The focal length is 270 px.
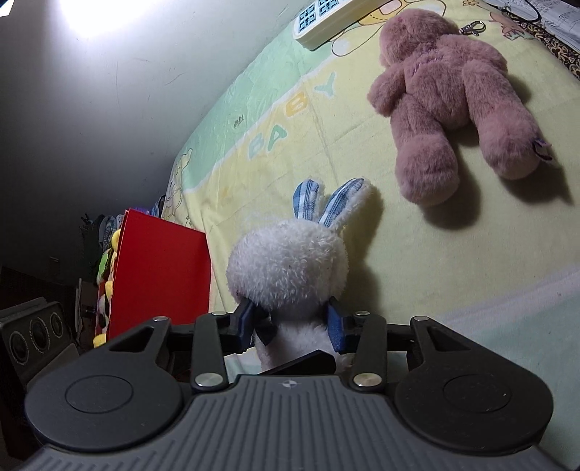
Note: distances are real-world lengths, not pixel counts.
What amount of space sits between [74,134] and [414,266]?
92.7 cm

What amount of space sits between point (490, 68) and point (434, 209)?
3.85 inches

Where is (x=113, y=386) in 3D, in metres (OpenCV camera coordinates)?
(-0.041, 0.035, 0.046)

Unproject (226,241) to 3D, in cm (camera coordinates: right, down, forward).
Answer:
(-8.4, 0.6, 34.4)

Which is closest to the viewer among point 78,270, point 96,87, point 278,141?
point 278,141

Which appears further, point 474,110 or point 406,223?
point 406,223

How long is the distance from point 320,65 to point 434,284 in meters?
0.29

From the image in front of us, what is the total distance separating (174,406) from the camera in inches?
1.75

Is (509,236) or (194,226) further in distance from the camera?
(194,226)

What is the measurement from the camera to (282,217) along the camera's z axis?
266 mm

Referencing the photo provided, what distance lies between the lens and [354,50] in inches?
9.91

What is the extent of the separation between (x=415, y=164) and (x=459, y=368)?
0.10 metres

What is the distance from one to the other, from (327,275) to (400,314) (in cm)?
6.0

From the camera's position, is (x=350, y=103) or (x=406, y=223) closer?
(x=406, y=223)

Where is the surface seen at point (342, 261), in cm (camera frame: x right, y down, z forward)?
(2.6, 1.2, 13.6)

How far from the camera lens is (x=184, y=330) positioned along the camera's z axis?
0.09m

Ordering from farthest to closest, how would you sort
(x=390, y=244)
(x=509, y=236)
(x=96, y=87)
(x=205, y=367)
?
(x=96, y=87) → (x=390, y=244) → (x=509, y=236) → (x=205, y=367)

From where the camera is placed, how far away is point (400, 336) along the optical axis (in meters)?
0.09

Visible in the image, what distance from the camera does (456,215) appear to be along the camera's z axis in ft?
0.46

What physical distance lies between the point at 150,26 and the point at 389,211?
23.63 inches

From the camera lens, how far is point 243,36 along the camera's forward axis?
1.489 feet

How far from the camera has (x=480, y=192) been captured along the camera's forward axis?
0.425ft

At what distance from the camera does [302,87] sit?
12.24 inches
